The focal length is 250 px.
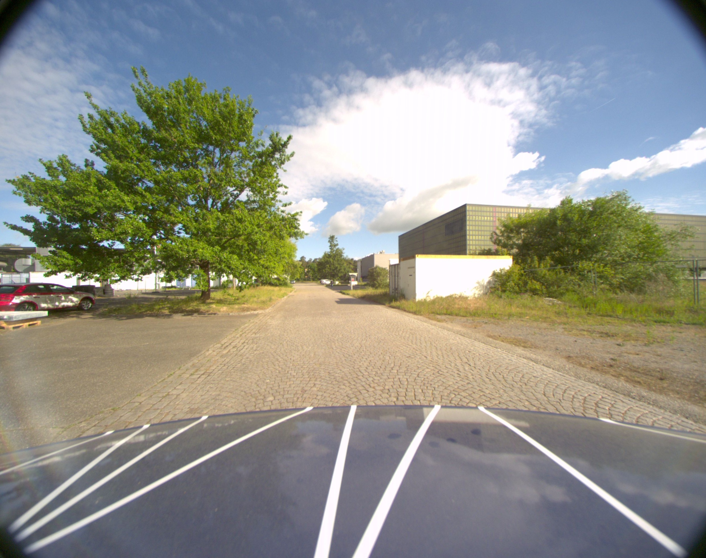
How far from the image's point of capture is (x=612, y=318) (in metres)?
9.15

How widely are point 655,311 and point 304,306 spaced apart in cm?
1577

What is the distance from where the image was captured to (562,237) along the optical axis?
595 inches

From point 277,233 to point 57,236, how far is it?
8.03 m

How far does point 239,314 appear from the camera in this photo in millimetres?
11756

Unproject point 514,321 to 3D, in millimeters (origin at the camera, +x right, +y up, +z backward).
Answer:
(5780, -1442, -8932)

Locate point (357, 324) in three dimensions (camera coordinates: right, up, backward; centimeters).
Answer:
(10, -155, -899)

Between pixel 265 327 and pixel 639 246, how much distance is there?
2153 cm

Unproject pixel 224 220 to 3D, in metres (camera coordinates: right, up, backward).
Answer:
(-5.97, 2.83, -11.39)

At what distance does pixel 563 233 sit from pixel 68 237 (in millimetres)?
25684

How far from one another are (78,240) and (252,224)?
245 inches

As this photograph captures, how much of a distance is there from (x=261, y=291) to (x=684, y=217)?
58.6m

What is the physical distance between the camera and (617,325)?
799cm

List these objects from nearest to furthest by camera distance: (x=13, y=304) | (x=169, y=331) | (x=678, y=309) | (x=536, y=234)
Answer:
(x=169, y=331)
(x=678, y=309)
(x=13, y=304)
(x=536, y=234)

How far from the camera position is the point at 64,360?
5198mm

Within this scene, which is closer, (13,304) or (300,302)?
(13,304)

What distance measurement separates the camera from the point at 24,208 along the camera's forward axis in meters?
7.27

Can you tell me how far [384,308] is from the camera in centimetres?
1354

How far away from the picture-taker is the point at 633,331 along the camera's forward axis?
717 centimetres

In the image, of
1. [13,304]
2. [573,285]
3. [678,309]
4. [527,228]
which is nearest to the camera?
[678,309]

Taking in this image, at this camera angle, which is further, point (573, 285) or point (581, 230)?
point (581, 230)

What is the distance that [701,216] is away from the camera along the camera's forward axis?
36375 millimetres

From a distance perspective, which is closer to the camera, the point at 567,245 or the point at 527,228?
the point at 567,245
